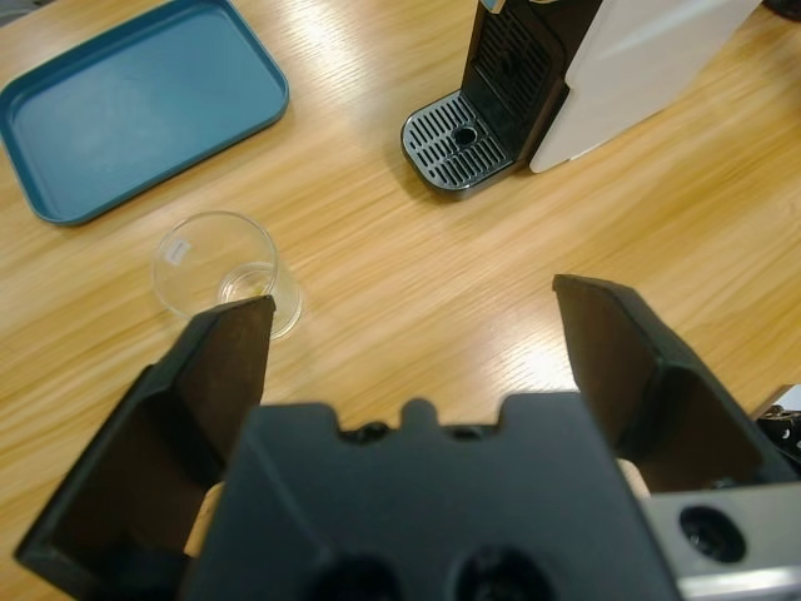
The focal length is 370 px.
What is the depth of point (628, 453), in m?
0.086
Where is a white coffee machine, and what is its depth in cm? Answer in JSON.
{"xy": [563, 74], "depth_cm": 22.8}
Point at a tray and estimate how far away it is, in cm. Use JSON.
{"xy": [179, 82], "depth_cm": 33.8}
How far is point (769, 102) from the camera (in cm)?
37.5
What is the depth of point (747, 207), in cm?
34.6
